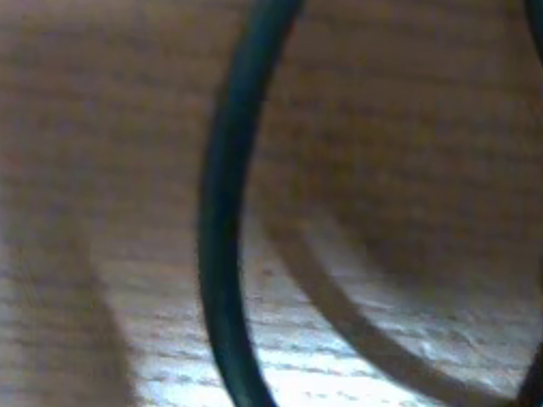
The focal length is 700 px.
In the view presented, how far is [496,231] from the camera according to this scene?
10.0 centimetres

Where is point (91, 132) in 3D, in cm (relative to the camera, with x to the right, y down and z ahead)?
(-2.3, -1.0, 10.2)

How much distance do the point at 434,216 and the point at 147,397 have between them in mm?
50

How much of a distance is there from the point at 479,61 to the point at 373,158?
0.020m

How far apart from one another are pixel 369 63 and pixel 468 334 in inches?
1.71

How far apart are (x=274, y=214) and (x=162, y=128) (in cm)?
1.9

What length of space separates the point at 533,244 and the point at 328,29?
4.3cm

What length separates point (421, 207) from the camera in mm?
100

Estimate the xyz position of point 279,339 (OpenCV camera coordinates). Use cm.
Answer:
(0.2, 2.0, 10.7)

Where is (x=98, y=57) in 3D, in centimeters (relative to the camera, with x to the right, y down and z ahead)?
(-2.2, -1.9, 10.0)

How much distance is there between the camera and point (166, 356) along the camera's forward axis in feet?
0.356

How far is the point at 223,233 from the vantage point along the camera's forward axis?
4.04 inches

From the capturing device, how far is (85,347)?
0.109m

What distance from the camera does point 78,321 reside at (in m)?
0.109

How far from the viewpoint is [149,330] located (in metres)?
0.108

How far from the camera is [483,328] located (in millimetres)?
103

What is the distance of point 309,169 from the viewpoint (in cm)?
10.1
